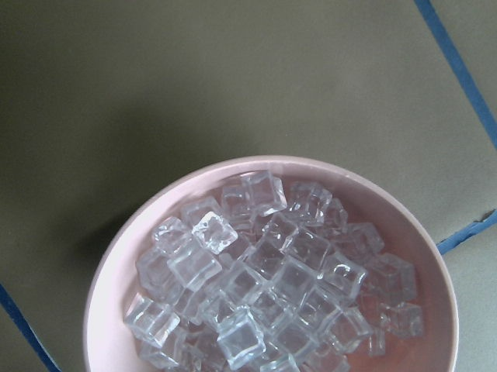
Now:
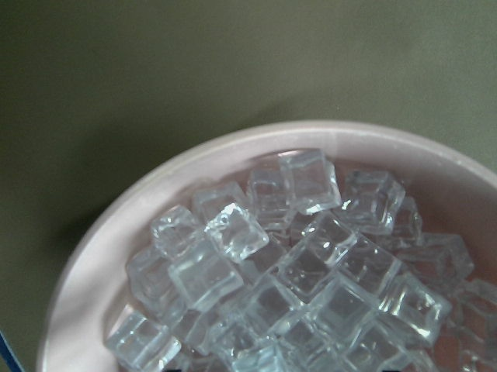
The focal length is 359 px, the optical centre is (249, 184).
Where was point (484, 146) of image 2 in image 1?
[395, 157]
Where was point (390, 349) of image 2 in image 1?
[330, 307]
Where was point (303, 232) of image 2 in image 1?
[263, 229]
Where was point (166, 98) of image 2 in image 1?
[155, 135]
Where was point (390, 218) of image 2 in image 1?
[321, 214]
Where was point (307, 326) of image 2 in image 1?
[270, 296]
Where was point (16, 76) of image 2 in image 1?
[34, 125]
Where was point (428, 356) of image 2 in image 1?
[358, 311]
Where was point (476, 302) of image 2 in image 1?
[385, 269]
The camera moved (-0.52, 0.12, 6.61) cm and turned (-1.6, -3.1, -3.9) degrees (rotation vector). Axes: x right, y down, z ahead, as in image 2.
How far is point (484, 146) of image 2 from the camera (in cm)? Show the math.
Same point in image 1: (395, 157)
Lens distortion: small
Corrected for the turn = (395, 157) rotated by (1.6, 3.1, 3.9) degrees = (420, 157)
Parallax in x = 420 - 484 = -64 px
Pixels from centre = 420 - 249 = 171 px
Depth = (focal length * move right - pixels from centre * move ahead) / parallax = (359 * (-0.52) - 171 * 6.61) / (-64) = (-186.68 - 1130.31) / (-64) = -1316.99 / (-64) = 20.6 cm
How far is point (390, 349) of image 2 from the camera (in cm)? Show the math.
Same point in image 1: (330, 307)
Lens distortion: small
Corrected for the turn = (330, 307) rotated by (1.6, 3.1, 3.9) degrees = (342, 303)
Parallax in x = 342 - 390 = -48 px
Pixels from centre = 342 - 249 = 93 px
Depth = (focal length * move right - pixels from centre * move ahead) / parallax = (359 * (-0.52) - 93 * 6.61) / (-48) = (-186.68 - 614.73) / (-48) = -801.41 / (-48) = 16.7 cm
